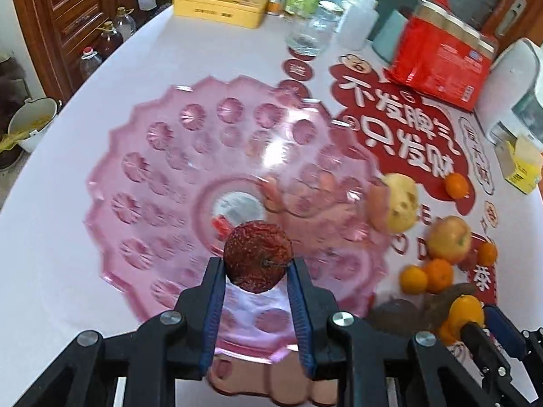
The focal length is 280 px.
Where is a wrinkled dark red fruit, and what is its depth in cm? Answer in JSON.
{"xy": [257, 250], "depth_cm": 11.6}
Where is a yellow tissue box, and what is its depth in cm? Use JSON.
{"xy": [202, 0], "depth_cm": 43.2}
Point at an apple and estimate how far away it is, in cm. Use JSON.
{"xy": [450, 234], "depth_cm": 27.7}
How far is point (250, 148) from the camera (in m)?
0.31
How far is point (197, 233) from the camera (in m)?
0.27
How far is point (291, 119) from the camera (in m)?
0.30
